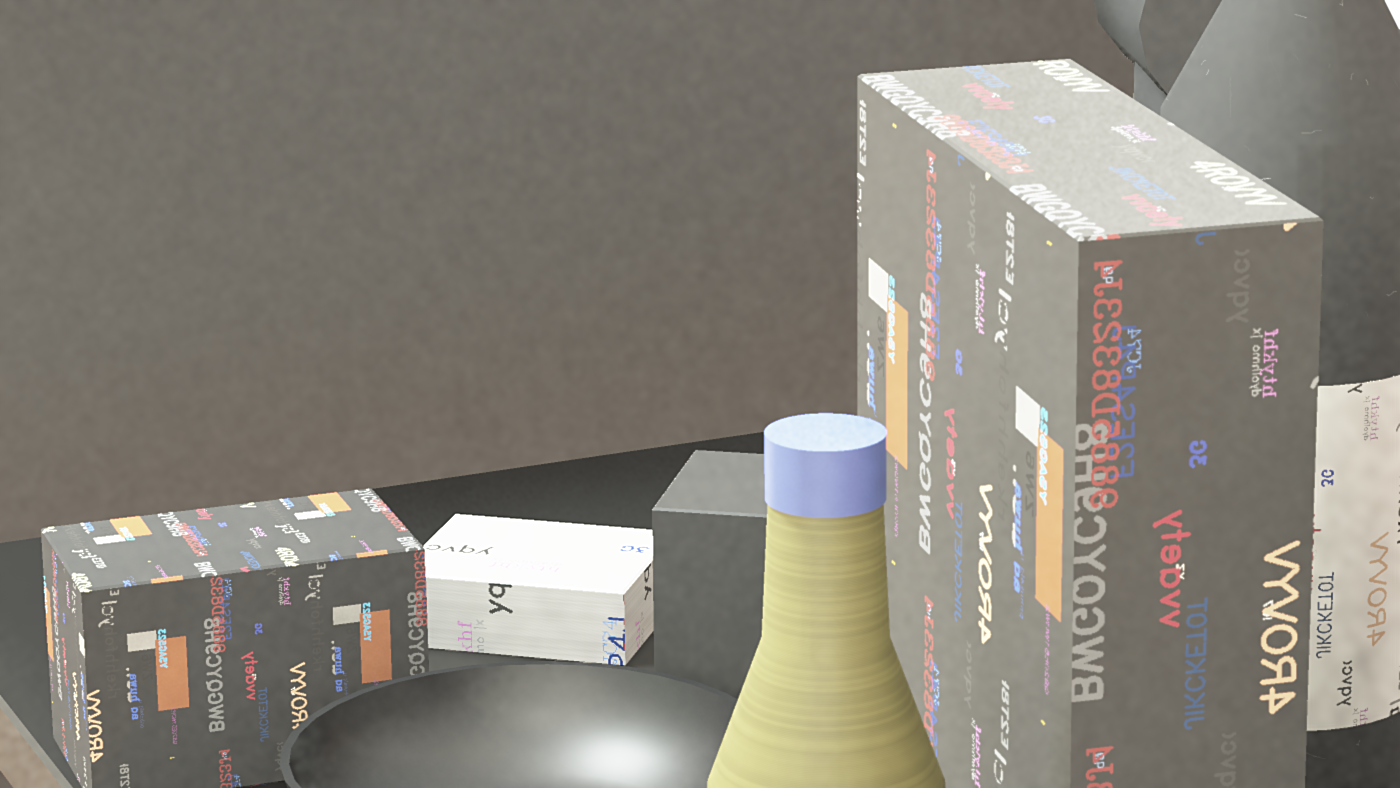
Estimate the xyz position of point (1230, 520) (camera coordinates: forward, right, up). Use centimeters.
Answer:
(106.6, 13.1, -3.1)

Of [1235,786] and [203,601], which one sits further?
[203,601]

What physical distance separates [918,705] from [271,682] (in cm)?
31.9

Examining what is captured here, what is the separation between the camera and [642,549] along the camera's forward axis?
1588 millimetres

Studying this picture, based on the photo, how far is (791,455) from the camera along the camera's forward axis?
3.446ft

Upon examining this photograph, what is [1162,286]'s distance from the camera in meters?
1.04

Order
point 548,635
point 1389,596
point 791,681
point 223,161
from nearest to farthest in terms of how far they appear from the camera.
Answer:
point 791,681 < point 1389,596 < point 548,635 < point 223,161

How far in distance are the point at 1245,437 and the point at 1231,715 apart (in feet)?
0.24

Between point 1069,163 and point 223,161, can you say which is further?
point 223,161

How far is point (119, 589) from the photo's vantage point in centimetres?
141.5

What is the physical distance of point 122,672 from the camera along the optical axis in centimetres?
142.4

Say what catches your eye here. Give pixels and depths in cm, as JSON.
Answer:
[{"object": "box", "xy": [539, 589], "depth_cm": 155.4}]

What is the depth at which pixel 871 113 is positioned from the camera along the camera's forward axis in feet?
3.90

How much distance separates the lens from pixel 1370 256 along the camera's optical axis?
133.8 centimetres

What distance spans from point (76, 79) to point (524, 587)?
34.2 cm

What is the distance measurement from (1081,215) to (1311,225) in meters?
0.06

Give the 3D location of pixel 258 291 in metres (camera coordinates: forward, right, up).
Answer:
(1.816, -0.185, 0.043)

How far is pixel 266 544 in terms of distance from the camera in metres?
1.45
